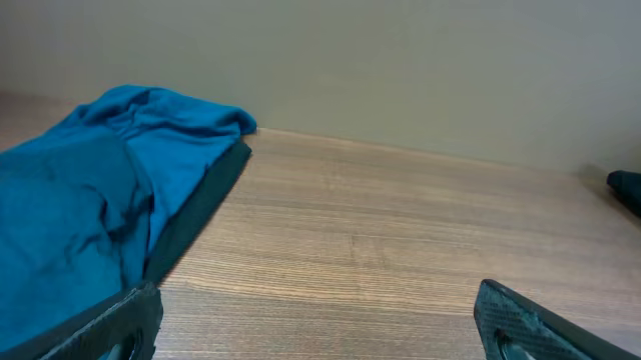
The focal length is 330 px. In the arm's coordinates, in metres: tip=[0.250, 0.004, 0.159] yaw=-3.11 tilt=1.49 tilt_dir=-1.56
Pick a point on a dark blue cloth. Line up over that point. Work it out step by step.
Dark blue cloth: at (103, 176)
Spot straight below the gripper: below the image
Gap right in the image ~ -0.205 m
Gap up in the image ~ 0.225 m
Image right, in the arm's axes = (cos(yaw), sin(yaw)) = (cos(-3.11), sin(-3.11)) = (-1.000, -0.032)
Image up, in the arm's axes = (-sin(yaw), cos(yaw)) = (0.032, -1.000)
Move = gap right * image right + gap up * image up = -0.205 * (-1.000, -0.032) + 0.225 * (0.032, -1.000) = (0.212, -0.218) m
Goal = tip + move = (0.250, 0.004) + (0.212, -0.218) = (0.462, -0.214) m
Distance to move = sqrt(0.212**2 + (-0.218)**2) = 0.304 m
Already lined up (within 0.02 m)? 0.304 >= 0.02, so no
